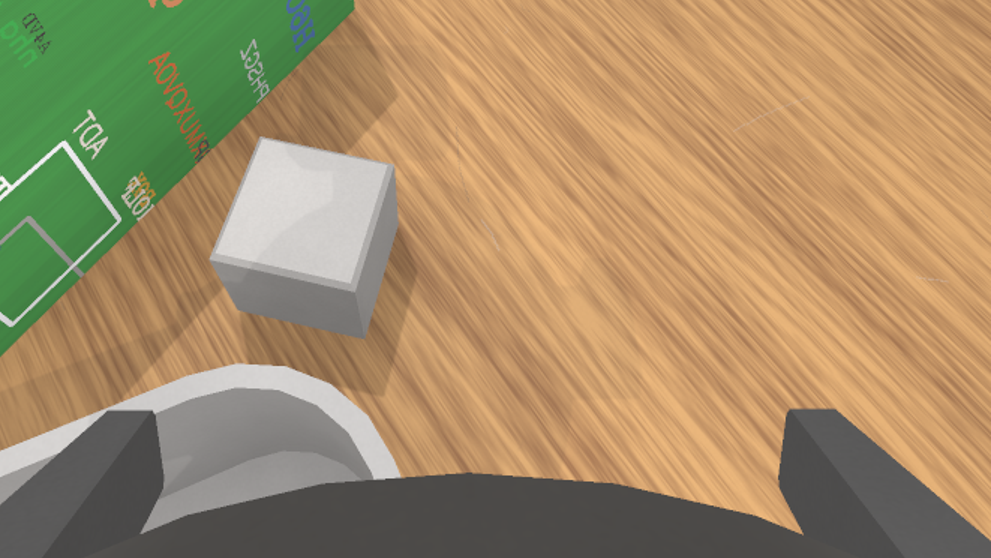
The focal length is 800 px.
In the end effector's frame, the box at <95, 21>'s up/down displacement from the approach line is 48 mm up.
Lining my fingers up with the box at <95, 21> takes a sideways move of 80 mm left.
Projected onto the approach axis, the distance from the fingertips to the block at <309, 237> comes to 81 mm.
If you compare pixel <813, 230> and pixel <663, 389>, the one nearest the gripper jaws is pixel <663, 389>.
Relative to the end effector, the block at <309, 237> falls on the left.
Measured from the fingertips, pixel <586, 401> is 103 mm away.
